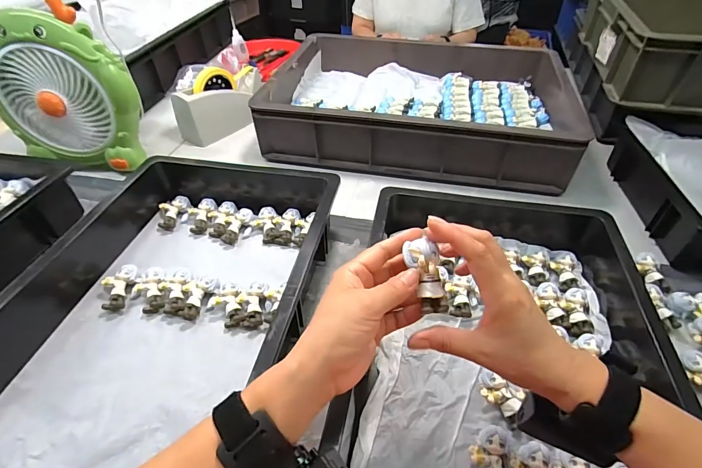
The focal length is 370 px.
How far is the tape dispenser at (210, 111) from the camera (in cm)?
77.9
